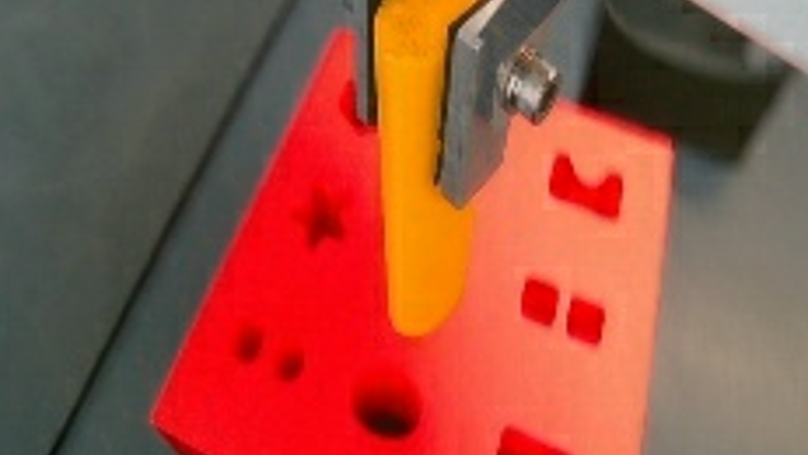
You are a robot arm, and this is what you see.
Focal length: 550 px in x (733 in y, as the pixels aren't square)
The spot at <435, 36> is 0.226 m above the work surface.
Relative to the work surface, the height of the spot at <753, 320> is 0.000 m.
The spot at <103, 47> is 0.073 m above the work surface.
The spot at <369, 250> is 0.049 m above the work surface.
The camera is 0.311 m above the work surface.
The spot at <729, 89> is 0.049 m above the work surface.
